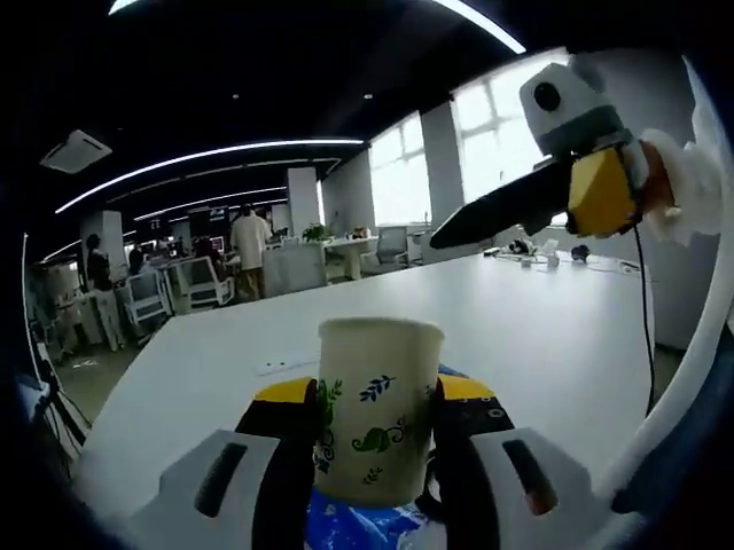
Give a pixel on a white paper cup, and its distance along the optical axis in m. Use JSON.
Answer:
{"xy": [379, 413], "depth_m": 0.075}

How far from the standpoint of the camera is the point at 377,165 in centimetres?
434.9

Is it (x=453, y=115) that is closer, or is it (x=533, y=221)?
(x=533, y=221)

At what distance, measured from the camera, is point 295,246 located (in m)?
1.680

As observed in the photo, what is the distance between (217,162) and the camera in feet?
13.048

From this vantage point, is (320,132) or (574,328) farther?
(320,132)

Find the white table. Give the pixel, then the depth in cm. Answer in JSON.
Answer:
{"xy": [229, 355], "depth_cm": 51.6}

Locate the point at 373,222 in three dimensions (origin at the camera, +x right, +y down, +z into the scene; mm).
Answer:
(-26, -1020, 4894)

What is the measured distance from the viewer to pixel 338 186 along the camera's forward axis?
601.4cm

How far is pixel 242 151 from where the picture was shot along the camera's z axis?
396.7 cm

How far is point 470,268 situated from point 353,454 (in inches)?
47.86

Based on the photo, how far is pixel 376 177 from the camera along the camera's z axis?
4.455 m

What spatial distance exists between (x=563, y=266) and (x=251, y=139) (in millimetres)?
4527

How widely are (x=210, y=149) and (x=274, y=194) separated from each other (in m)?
2.693

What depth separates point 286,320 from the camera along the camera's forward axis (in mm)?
747

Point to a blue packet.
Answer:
(365,529)

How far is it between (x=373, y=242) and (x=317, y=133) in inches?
90.45

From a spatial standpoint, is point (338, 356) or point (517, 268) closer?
point (338, 356)

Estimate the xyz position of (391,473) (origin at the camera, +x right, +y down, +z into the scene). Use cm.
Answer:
(0.7, 7.8, 6.9)

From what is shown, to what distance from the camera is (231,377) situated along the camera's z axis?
0.424 metres
